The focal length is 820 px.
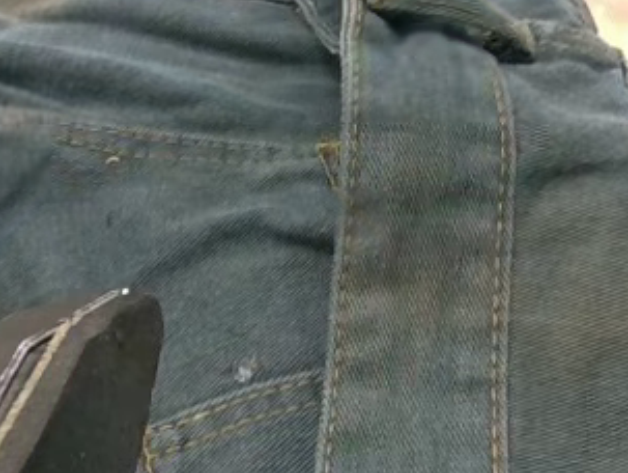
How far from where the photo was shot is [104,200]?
21.9 centimetres

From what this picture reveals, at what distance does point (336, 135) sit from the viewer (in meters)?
0.242

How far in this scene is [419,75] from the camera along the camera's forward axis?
0.755ft

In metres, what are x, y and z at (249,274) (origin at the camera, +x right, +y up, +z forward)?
(-0.016, -0.010, 0.208)

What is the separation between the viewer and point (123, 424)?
0.281ft

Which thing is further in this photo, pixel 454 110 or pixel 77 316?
pixel 454 110

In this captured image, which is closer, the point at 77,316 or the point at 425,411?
the point at 77,316

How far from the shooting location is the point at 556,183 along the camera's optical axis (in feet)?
0.718

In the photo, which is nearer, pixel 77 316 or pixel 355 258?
pixel 77 316

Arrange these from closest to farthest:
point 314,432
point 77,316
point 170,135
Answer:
point 77,316
point 314,432
point 170,135

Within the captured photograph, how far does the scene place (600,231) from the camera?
0.702 ft

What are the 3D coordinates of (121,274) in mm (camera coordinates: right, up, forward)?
(-47, -10, 207)

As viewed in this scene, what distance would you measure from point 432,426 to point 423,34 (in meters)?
0.118

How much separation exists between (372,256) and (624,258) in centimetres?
6.8

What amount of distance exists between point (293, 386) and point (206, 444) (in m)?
0.024

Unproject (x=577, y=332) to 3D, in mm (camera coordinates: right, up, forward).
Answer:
(65, -24, 198)

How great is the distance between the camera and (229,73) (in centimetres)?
26.1

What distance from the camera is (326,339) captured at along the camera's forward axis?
0.193m

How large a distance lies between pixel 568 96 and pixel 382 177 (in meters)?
0.069

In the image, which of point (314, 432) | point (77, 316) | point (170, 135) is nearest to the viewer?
point (77, 316)

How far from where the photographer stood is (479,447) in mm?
179

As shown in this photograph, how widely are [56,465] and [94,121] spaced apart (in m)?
0.185
